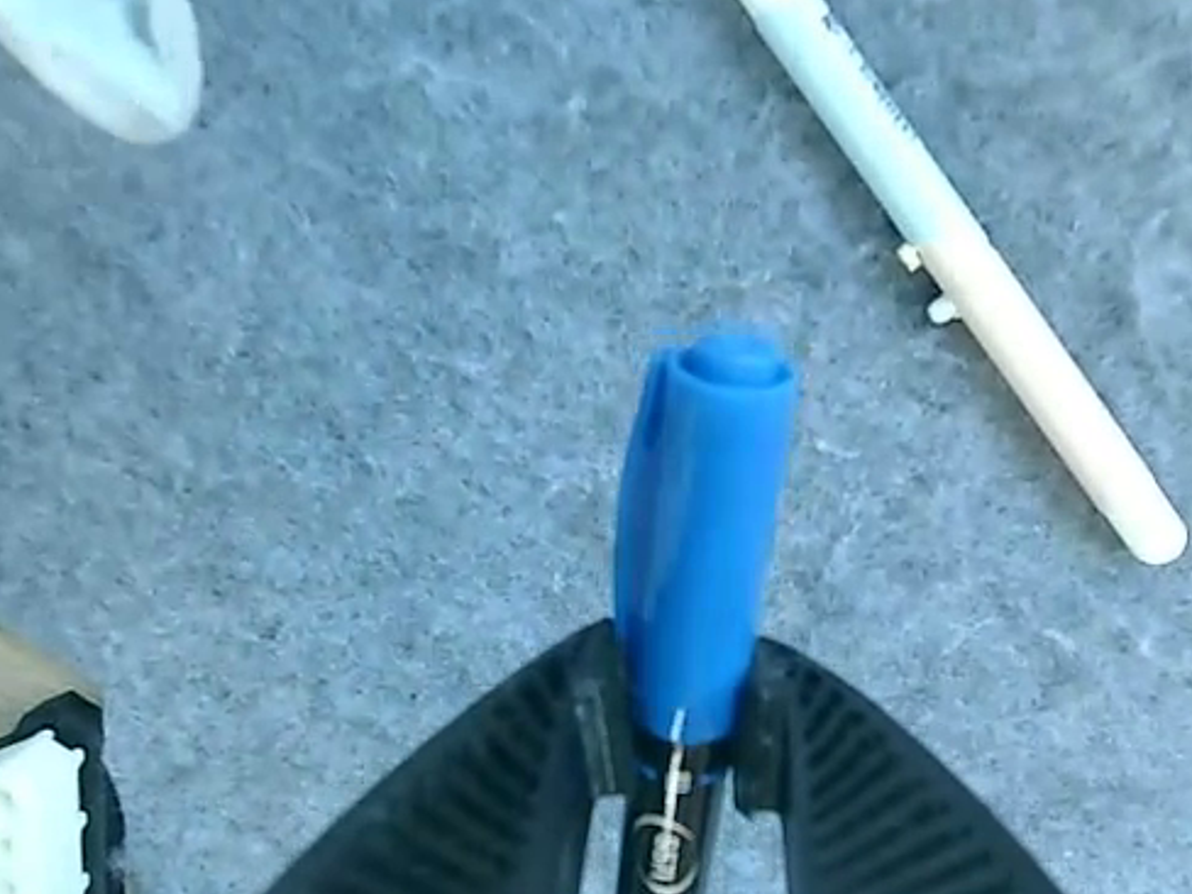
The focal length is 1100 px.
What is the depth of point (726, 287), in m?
0.21
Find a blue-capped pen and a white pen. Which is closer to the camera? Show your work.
Blue-capped pen: at (702, 526), depth ≈ 10.4 cm
White pen: at (946, 243), depth ≈ 20.0 cm
Comparison: 10.4 < 20.0
Closer: blue-capped pen
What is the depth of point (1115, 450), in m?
0.21
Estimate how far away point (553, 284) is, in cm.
21.3
